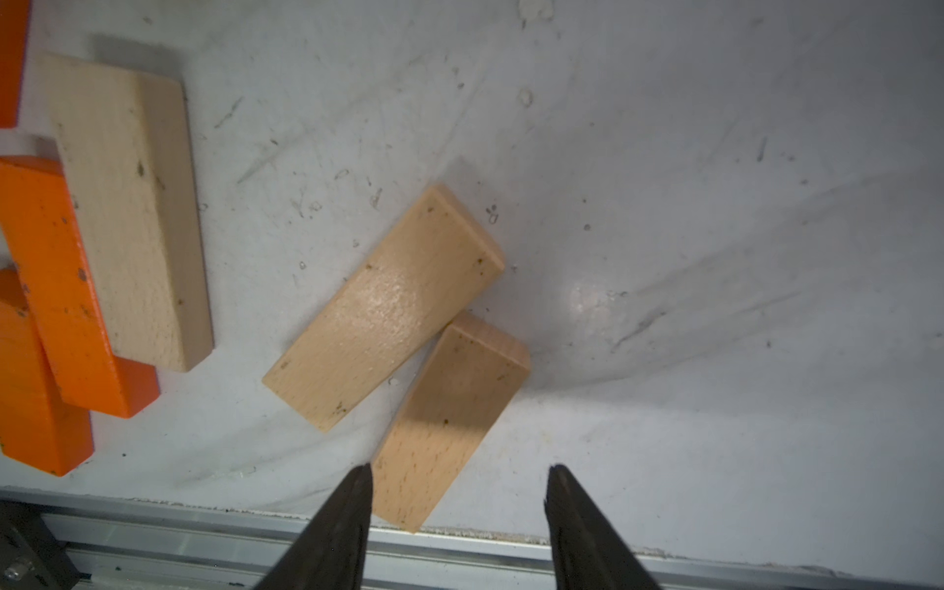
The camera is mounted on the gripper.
Measured against the claw, the plain wood block at (116, 111) lies left.
Along the gripper's pointing direction, the plain wooden block at (437, 259) lies ahead of the fingertips by 2 centimeters.
Along where the gripper points, the separation between its tips and the plain wood block at (116, 111) is 3 centimeters.
For the TCP to aim directly at the plain wooden block at (437, 259), the required in-plane correction is 1 centimeter to the left and 6 centimeters up.
